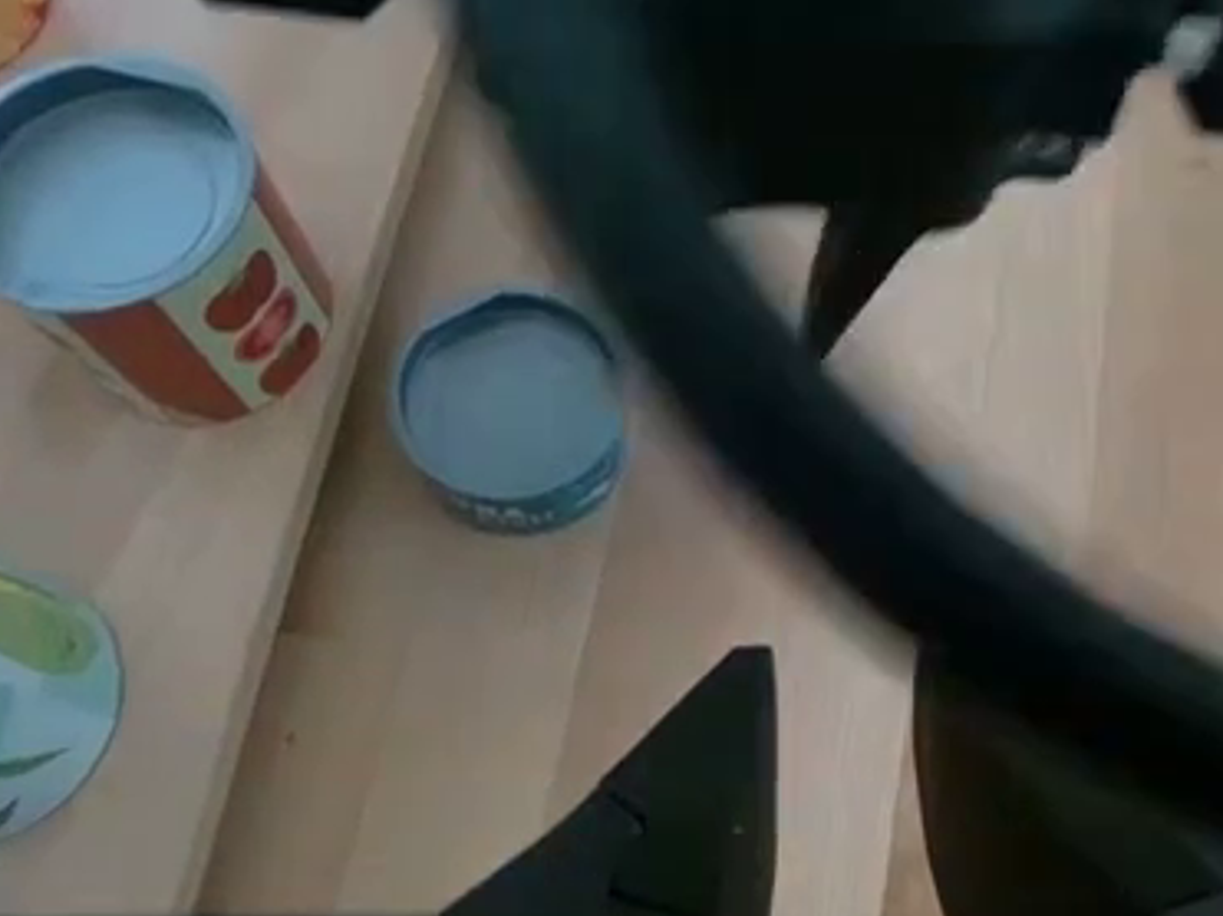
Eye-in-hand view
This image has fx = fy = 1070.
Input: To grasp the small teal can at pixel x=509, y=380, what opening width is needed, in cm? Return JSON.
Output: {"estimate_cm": 6.2}
